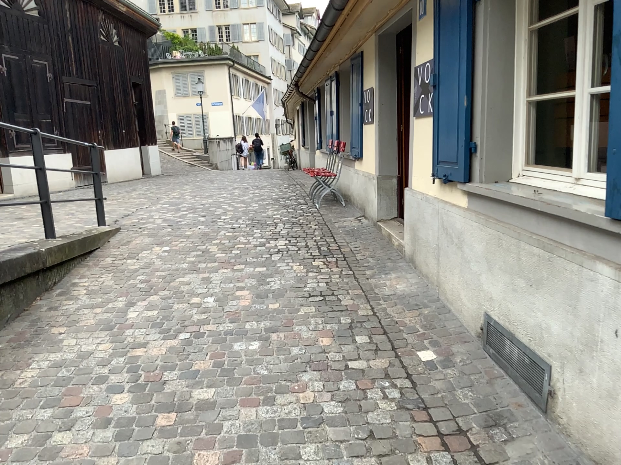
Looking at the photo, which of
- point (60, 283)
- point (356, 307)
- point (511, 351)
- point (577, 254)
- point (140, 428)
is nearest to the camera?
point (577, 254)

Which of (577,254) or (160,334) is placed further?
(160,334)

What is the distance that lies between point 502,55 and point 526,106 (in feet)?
1.04

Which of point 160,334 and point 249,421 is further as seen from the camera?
point 160,334

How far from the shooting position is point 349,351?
2996mm

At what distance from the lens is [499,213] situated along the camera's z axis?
2.62 metres

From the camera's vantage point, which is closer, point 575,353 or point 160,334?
point 575,353

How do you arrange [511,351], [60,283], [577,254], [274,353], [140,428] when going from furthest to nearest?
[60,283], [274,353], [511,351], [140,428], [577,254]

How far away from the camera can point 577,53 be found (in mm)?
2309

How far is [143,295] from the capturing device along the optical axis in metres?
3.97

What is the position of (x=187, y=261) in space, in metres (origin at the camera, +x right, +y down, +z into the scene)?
(-1.11, 0.27, 4.82)

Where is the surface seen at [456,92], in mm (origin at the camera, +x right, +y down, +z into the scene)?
(902, -843, 3088)

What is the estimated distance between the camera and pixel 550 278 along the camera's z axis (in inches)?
83.9

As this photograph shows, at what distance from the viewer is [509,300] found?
252cm

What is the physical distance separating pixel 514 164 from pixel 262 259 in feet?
8.35

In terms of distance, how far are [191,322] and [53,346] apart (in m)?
0.84

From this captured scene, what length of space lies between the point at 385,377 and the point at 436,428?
0.47 metres

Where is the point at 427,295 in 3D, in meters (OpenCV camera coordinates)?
(0.87, 0.45, 3.69)

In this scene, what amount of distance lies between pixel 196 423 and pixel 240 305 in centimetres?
141

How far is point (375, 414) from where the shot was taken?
7.87ft

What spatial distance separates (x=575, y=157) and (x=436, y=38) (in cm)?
141

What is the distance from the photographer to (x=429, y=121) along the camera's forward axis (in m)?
3.65

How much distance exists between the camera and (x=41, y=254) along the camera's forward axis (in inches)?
167
